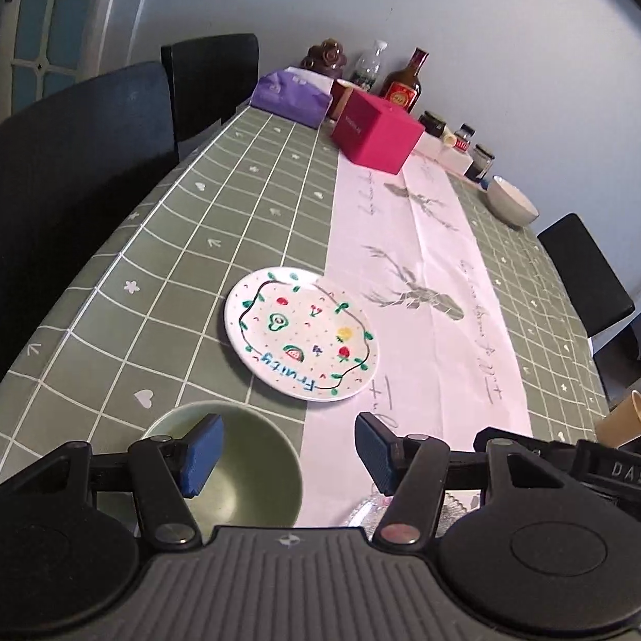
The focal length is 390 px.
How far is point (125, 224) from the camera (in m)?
0.35
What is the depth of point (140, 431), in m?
0.24
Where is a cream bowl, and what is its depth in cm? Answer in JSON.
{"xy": [511, 202], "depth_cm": 74.4}
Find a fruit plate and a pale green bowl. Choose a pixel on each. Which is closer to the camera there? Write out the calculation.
Fruit plate: at (301, 339), depth ≈ 34.0 cm
Pale green bowl: at (246, 468), depth ≈ 23.6 cm
Depths: 23.6 < 34.0
Closer: pale green bowl
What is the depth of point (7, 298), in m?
0.23
